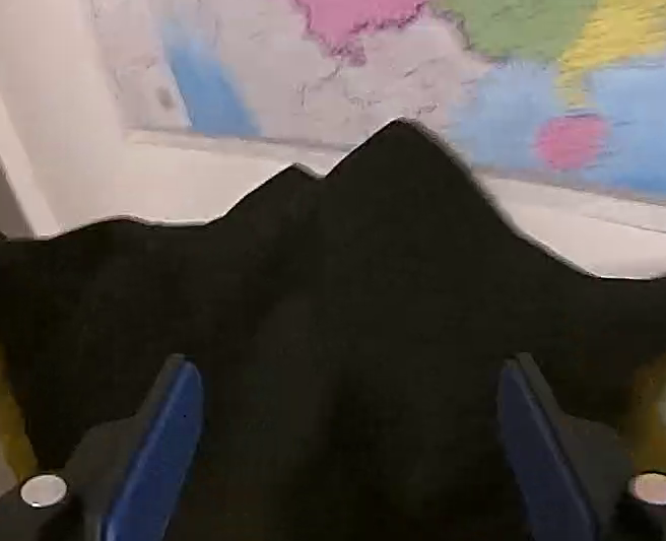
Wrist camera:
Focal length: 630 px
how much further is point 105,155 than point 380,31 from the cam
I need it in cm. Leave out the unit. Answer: 47.6
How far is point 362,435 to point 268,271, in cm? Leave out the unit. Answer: 12.1
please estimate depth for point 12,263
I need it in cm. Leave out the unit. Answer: 41.3
